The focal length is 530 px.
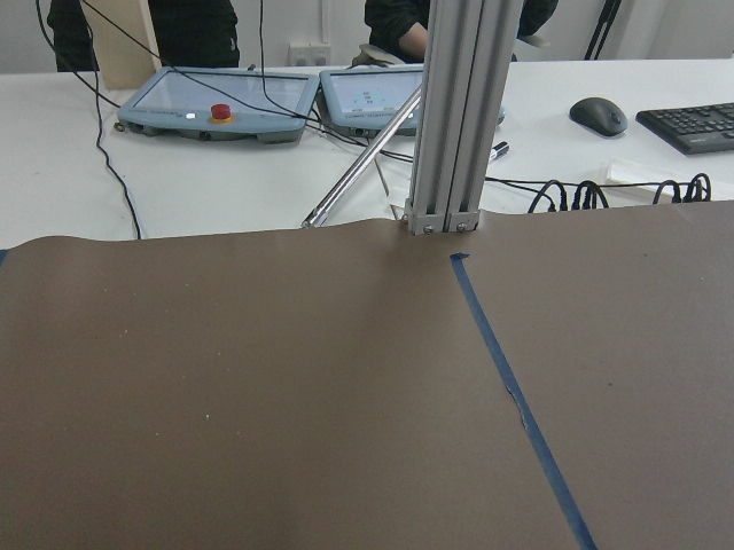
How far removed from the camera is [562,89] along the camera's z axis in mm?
1067

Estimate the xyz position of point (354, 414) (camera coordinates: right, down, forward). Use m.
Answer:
(-0.009, 0.092, 0.362)

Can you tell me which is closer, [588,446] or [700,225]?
[588,446]

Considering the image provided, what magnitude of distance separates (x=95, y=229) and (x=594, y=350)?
579 mm

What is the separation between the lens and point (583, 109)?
946 mm

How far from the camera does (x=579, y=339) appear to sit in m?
0.423

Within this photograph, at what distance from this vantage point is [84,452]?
0.332m

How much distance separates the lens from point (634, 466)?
1.120 ft

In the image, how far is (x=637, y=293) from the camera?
0.465 meters

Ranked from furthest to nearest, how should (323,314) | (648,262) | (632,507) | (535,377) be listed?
(648,262)
(323,314)
(535,377)
(632,507)

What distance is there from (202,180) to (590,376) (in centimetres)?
57.7

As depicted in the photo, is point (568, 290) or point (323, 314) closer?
point (323, 314)

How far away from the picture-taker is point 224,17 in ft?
4.033

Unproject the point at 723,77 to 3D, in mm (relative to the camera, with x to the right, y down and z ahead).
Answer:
(780, -441, 1163)

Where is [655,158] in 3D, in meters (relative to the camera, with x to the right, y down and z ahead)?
(0.469, -0.195, 0.868)

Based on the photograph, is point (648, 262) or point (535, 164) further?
point (535, 164)

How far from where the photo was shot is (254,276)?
0.459 metres

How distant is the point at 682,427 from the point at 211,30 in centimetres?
123.2

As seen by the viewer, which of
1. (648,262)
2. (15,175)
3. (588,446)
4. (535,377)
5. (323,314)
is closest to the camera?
(588,446)

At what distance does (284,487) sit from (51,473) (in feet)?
0.463

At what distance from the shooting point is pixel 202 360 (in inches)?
15.34

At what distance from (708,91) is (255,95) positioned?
92.3cm

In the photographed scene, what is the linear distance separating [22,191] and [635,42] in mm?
2314
